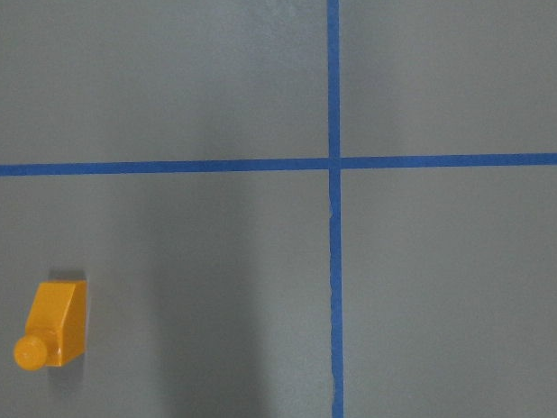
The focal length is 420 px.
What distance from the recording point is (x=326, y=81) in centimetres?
35.7

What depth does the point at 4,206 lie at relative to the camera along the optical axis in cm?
36.6

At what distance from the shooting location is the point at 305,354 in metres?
0.356

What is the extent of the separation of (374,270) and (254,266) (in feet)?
0.335

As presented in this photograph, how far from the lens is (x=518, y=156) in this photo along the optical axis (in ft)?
1.148

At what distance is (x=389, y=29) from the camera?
355 millimetres

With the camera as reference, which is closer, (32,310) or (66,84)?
(32,310)

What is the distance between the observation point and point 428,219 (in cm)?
35.3

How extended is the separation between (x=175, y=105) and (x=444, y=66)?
233 mm

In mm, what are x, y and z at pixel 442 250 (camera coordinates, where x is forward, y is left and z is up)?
(352, -139, -35)

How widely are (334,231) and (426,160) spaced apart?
98 millimetres

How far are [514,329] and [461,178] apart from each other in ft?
0.440

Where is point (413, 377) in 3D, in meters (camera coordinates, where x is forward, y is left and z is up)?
(0.352, -0.114, -0.143)

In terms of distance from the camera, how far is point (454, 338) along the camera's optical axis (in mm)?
351

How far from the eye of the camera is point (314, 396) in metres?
0.355

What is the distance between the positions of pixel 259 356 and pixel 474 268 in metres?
0.197

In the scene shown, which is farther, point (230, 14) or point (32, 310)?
point (230, 14)

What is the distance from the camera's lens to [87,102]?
364mm

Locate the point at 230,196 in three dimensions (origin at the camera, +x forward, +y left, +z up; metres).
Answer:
(0.359, 0.042, 0.010)

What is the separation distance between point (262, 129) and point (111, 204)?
0.483ft
